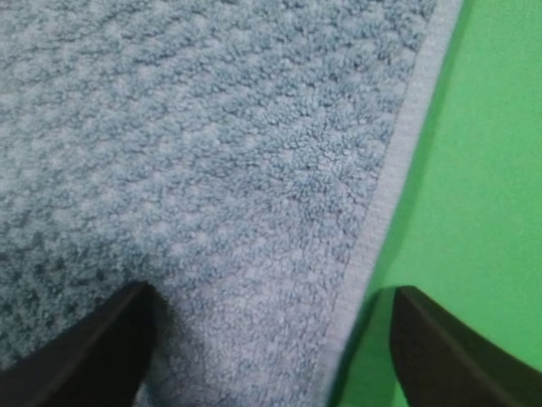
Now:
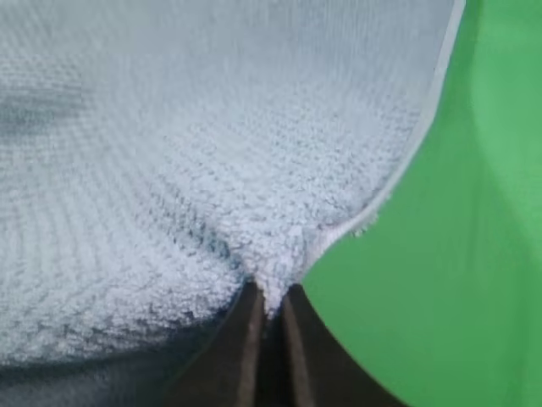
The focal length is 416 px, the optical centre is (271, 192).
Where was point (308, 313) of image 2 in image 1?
on the gripper
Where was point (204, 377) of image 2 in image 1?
on the gripper
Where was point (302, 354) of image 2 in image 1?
on the gripper
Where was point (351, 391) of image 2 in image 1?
on the gripper
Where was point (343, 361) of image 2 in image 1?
on the gripper
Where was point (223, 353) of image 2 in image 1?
on the gripper
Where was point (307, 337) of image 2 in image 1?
on the gripper
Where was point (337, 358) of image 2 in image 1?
on the gripper
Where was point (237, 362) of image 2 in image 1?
on the gripper
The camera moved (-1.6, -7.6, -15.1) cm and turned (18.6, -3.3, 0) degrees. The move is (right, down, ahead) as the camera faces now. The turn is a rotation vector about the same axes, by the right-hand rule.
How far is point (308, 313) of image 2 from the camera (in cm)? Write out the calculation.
Match in image 1: it moves with the camera, so can't triangulate
Depth ~ 9.7 cm
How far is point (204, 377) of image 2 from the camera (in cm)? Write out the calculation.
Match in image 1: it moves with the camera, so can't triangulate
Depth ~ 7.2 cm
